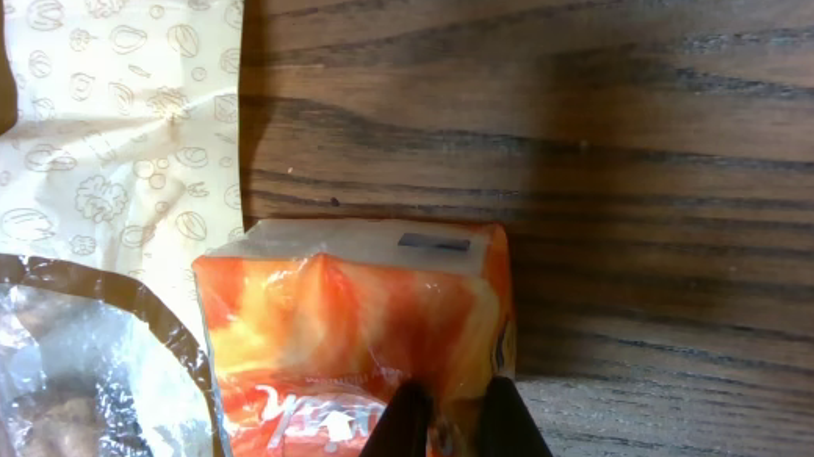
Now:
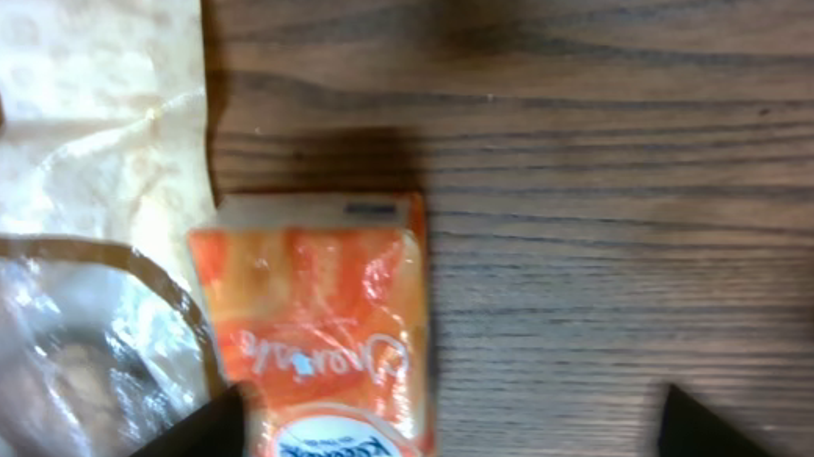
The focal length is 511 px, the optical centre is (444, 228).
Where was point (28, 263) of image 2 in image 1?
[11, 291]
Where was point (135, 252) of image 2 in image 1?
[143, 290]
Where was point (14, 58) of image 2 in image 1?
[35, 47]
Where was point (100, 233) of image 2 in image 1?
[102, 262]
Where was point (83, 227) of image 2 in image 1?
[81, 252]
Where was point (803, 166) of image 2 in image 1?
out of view
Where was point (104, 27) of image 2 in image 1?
[137, 14]
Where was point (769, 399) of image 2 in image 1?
out of view
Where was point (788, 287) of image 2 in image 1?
out of view
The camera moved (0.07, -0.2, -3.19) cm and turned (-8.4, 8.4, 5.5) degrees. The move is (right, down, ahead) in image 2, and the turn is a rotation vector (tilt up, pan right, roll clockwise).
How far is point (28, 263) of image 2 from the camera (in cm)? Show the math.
Match in image 1: (11, 291)
Lens distortion: small
Without the rotation = (11, 291) rotated by (8.4, -8.4, -5.5) degrees = (-123, 270)
Parallax in x = -123 - 28 = -151 px
Pixels from centre = -123 - 444 = -567 px
Depth = (focal length × move right - pixels from centre × move ahead) / parallax = (511 × 0.07 - (-567) × (-3.19)) / (-151) = (35.77 - 1808.73) / (-151) = -1772.96 / (-151) = 11.7 cm
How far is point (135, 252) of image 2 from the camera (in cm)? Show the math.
Match in image 1: (143, 290)
Lens distortion: small
Without the rotation = (143, 290) rotated by (8.4, -8.4, -5.5) degrees = (41, 252)
Parallax in x = 41 - 135 = -94 px
Pixels from centre = 41 - 444 = -403 px
Depth = (focal length × move right - pixels from centre × move ahead) / parallax = (511 × 0.07 - (-403) × (-3.19)) / (-94) = (35.77 - 1285.57) / (-94) = -1249.8 / (-94) = 13.3 cm
